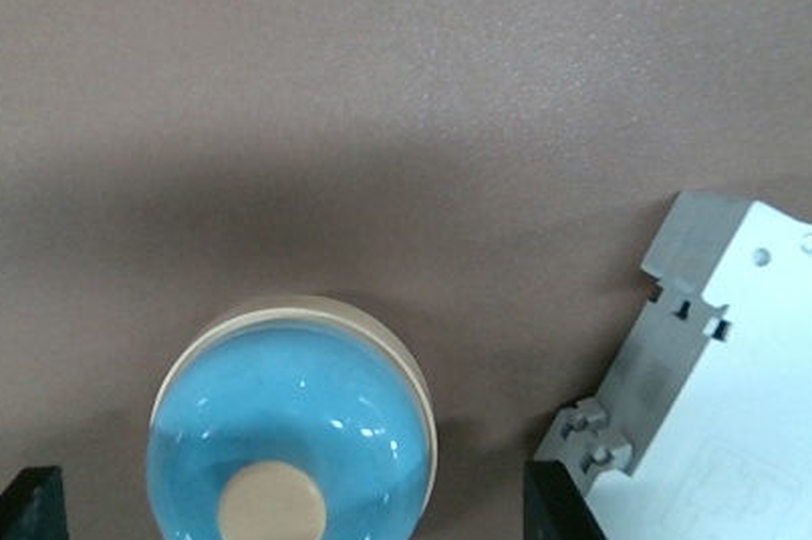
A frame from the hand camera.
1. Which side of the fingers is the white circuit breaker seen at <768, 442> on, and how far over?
My estimate is 88mm right.
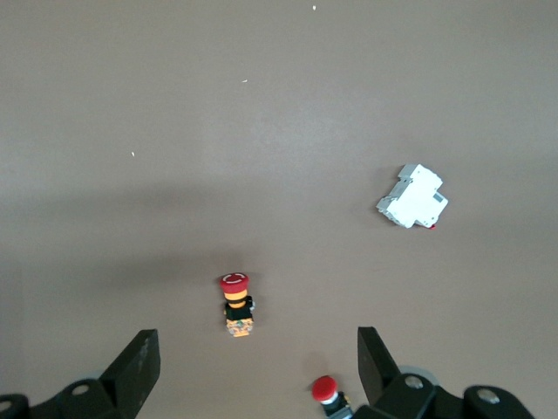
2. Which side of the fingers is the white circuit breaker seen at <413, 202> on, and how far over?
My estimate is 187mm right.
